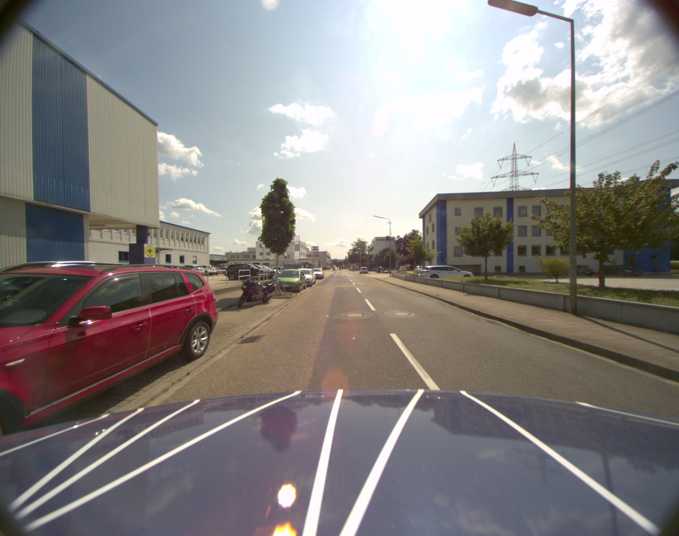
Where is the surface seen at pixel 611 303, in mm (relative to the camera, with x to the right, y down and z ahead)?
(6782, 830, 5988)

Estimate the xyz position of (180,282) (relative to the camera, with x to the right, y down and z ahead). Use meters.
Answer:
(-2.75, 0.21, 4.09)

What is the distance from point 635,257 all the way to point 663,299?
45.2 metres

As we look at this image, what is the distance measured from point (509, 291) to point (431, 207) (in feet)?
118

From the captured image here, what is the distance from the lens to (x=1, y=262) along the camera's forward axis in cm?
845

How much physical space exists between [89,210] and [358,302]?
13108 millimetres

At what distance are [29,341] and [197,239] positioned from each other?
148ft

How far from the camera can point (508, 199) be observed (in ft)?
120

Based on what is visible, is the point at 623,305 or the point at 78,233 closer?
the point at 623,305

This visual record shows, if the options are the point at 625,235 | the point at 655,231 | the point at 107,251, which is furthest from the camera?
the point at 107,251

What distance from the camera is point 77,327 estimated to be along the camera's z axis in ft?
7.64

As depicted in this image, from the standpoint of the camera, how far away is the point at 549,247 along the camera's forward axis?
42375mm

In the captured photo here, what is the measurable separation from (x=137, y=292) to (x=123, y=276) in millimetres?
587

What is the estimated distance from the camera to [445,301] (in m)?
9.20

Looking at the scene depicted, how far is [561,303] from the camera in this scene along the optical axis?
24.0 ft

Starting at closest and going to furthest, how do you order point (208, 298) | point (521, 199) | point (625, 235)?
point (208, 298)
point (625, 235)
point (521, 199)

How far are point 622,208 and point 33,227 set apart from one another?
22.3m

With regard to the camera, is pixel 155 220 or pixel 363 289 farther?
pixel 155 220

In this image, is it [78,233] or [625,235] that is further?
[78,233]

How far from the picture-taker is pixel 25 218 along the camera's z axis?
912cm

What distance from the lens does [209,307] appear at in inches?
186

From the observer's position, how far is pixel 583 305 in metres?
6.66

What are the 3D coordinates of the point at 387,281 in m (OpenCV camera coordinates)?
(3.91, 0.89, 20.00)
